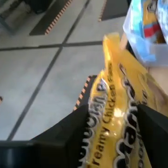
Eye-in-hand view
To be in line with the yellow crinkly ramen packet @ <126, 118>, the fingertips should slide 0.004 m to the right.
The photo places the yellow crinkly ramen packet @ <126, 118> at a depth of 0.088 m.
